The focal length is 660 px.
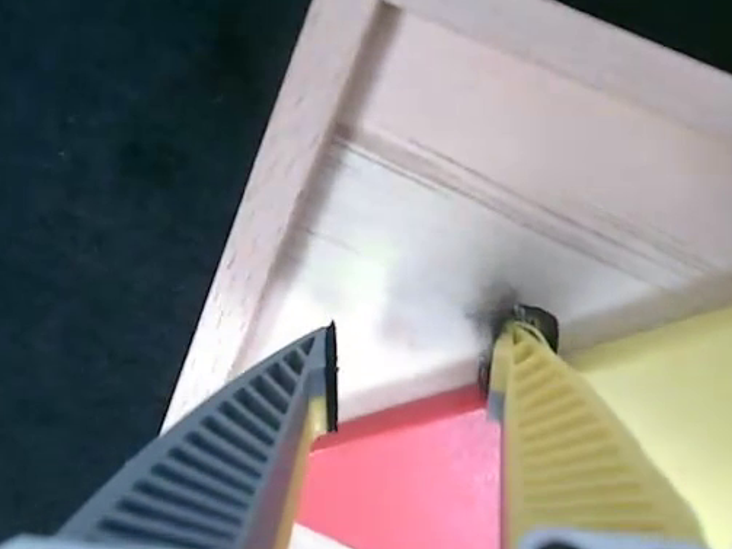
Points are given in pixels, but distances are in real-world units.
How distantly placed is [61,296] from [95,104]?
0.144 ft

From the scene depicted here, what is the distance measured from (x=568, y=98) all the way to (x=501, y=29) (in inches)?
0.65

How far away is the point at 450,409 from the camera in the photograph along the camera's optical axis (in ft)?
0.445

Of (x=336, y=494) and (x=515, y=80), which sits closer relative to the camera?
(x=515, y=80)

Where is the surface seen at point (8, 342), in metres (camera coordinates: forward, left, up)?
(0.154, 0.082, -0.016)

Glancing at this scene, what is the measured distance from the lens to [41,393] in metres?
0.157

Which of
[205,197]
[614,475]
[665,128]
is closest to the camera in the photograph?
[614,475]

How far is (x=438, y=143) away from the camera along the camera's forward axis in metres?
0.120

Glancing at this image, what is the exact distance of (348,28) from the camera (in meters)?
0.115

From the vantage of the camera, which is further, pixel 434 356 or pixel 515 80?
pixel 434 356

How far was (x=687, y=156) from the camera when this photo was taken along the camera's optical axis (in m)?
0.114

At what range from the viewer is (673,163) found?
0.115 meters

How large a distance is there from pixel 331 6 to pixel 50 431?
119 millimetres

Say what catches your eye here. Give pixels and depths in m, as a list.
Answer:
- red triangle (406, 466): 0.141 m
- yellow triangle (712, 404): 0.125 m

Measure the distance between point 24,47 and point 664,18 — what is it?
0.119 m

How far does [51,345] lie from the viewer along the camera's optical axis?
152mm

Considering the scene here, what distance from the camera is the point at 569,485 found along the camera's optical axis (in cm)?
9.0

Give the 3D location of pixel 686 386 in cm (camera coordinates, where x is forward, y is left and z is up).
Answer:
(12.4, -6.0, -2.1)
